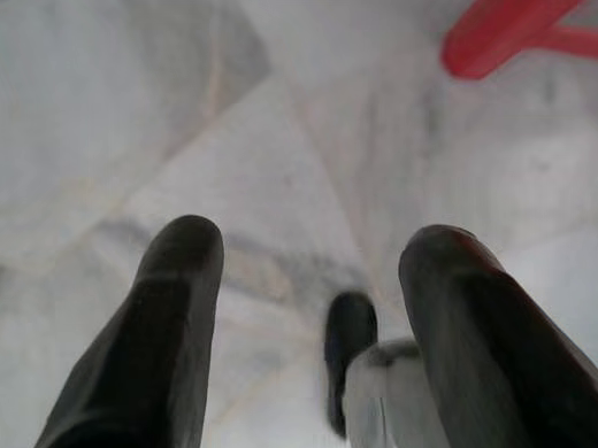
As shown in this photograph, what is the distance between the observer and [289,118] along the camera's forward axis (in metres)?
0.672

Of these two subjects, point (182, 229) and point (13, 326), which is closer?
point (182, 229)

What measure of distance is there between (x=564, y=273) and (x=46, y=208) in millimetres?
740

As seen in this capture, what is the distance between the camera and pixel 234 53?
67.5 cm

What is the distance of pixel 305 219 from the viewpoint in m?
0.665

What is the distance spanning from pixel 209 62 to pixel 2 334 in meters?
0.486

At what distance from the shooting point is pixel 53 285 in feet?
2.130

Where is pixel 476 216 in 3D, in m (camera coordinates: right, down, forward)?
(0.250, -0.010, 0.676)

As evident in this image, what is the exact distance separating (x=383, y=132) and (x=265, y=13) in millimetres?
242

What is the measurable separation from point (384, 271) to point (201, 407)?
60.0 cm

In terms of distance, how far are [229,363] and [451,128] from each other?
17.98 inches

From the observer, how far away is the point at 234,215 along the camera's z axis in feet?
2.174

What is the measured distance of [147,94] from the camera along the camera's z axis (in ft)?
2.193

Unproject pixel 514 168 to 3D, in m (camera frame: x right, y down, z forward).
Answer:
(0.305, -0.079, 0.682)

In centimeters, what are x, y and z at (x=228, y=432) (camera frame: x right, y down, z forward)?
(-9.9, 29.1, 64.6)

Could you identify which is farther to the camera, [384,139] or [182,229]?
[384,139]

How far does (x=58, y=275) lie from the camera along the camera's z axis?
650mm

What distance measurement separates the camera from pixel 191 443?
71 mm

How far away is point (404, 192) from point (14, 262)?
0.561 metres

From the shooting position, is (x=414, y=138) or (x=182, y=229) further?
(x=414, y=138)

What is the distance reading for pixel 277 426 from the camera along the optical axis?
64.9 centimetres
